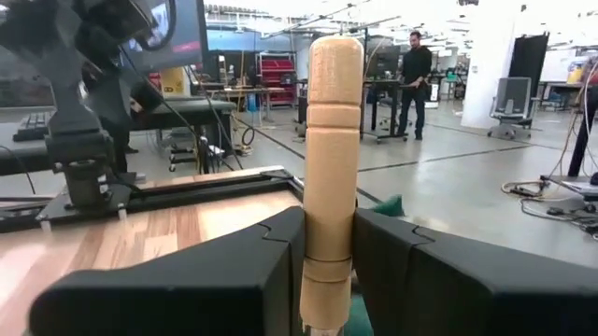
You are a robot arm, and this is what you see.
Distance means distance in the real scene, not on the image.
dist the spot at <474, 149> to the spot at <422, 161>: 125.4 centimetres.
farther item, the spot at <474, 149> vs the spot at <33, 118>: The spot at <474, 149>.
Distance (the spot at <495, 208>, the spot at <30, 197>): 321.1 centimetres.
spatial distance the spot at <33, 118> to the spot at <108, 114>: 99.9 centimetres.
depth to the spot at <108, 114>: 28.5 centimetres.
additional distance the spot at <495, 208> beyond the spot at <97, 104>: 246.9 centimetres.
